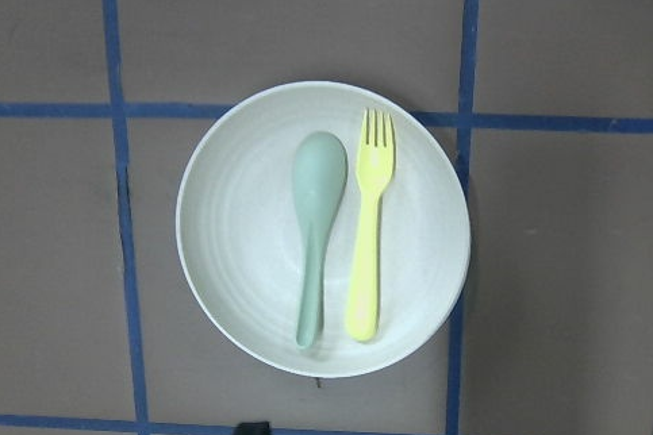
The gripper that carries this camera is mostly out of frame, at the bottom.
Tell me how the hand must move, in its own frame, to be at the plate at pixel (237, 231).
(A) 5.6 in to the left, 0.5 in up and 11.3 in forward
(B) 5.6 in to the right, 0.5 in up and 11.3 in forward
A
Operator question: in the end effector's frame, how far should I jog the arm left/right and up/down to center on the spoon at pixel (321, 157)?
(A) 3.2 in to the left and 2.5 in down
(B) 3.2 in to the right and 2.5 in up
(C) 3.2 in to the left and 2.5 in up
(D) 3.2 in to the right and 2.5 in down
C
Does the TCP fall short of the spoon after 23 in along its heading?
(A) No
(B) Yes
A
